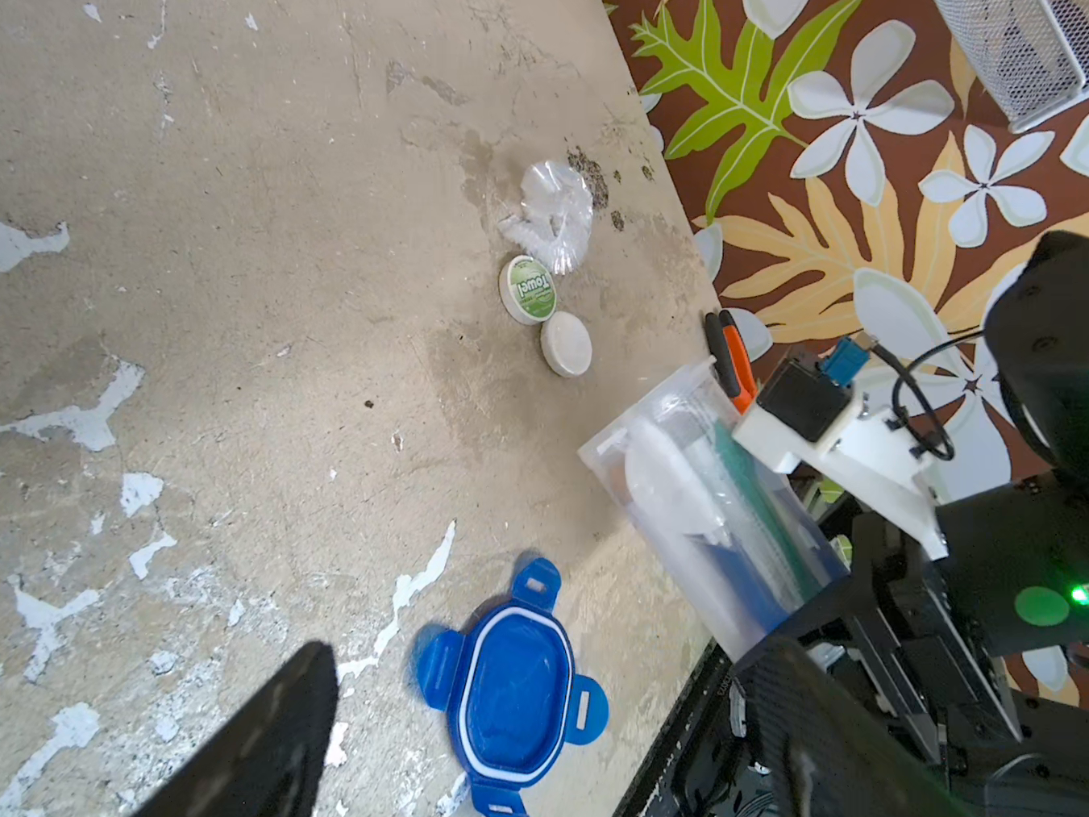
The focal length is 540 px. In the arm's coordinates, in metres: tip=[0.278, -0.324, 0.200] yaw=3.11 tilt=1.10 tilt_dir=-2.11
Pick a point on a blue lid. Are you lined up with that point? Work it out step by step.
Blue lid: pixel (509, 688)
Going straight down, the gripper lands at: (235, 648)
Error right in the image ≈ 0.142 m
Error up in the image ≈ -0.022 m
Image right, in the arm's axes = (cos(yaw), sin(yaw)) = (cos(3.11), sin(3.11)) = (-1.000, 0.032)
Image up, in the arm's axes = (-sin(yaw), cos(yaw)) = (-0.032, -1.000)
Move = error right * image right + error up * image up = 0.142 * (-1.000, 0.032) + (-0.022) * (-0.032, -1.000) = (-0.141, 0.027) m
New position = tip + move = (0.278, -0.324) + (-0.141, 0.027) = (0.137, -0.297) m
Length of the move = sqrt((-0.141)^2 + 0.027^2) = 0.144 m
Lined up (within 0.02 m)? 0.144 >= 0.02, so no
